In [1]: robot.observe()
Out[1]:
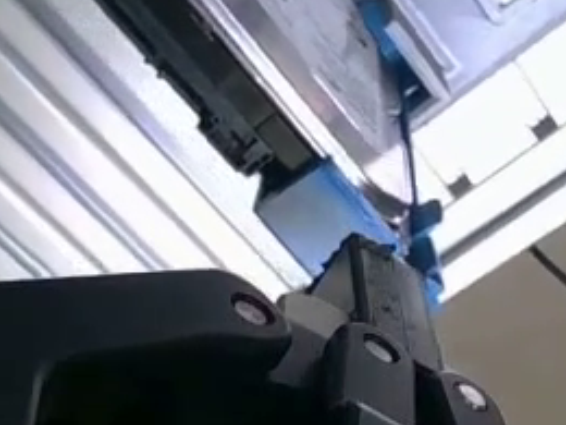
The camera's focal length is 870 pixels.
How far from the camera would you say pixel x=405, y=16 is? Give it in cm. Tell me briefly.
Approximately 30.9 centimetres.
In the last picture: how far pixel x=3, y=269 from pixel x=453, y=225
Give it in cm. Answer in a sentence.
I get 19.0 centimetres.
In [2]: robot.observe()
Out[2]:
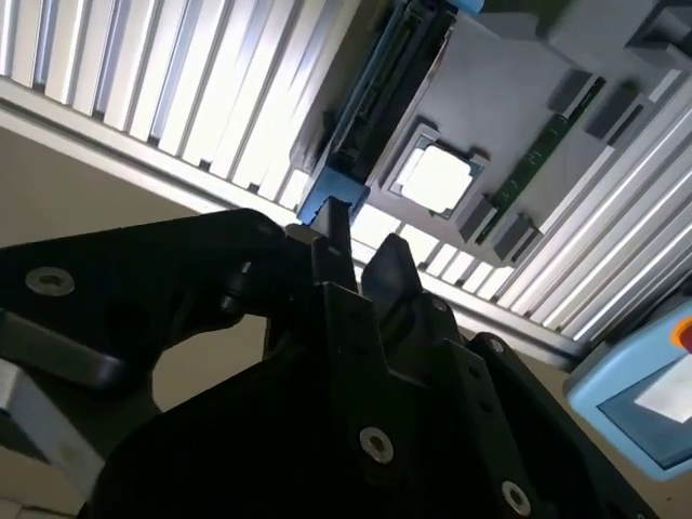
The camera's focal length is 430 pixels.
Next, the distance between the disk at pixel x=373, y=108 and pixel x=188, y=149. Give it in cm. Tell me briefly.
Close to 21.2 centimetres.
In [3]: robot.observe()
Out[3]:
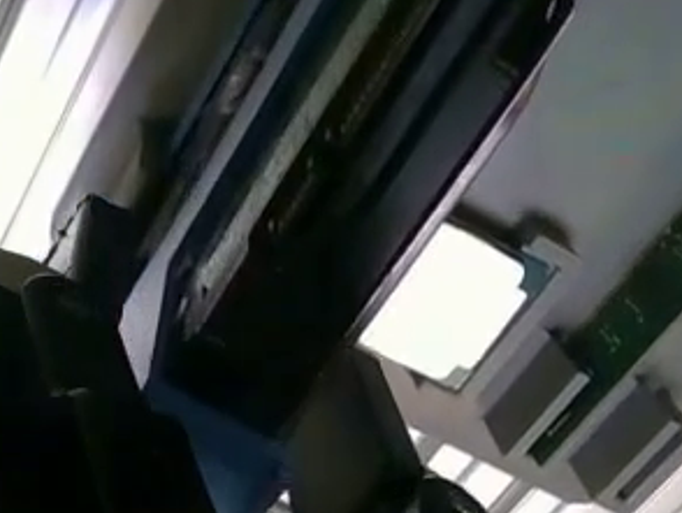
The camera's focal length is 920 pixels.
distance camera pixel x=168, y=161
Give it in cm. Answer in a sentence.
It's 23.5 centimetres away.
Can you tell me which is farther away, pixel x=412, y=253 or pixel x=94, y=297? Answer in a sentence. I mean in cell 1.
It would be pixel x=412, y=253.
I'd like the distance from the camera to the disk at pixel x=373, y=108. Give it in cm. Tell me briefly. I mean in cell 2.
Roughly 15.9 centimetres.
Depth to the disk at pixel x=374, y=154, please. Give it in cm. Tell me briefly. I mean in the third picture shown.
Looks like 10.3 centimetres.
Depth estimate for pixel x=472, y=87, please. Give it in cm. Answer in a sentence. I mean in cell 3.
That's 10.1 centimetres.
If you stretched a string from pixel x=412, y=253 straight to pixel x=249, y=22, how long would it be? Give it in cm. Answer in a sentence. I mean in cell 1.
My estimate is 5.7 centimetres.
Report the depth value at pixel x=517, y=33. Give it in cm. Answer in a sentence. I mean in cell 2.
I'd say 27.4 centimetres.
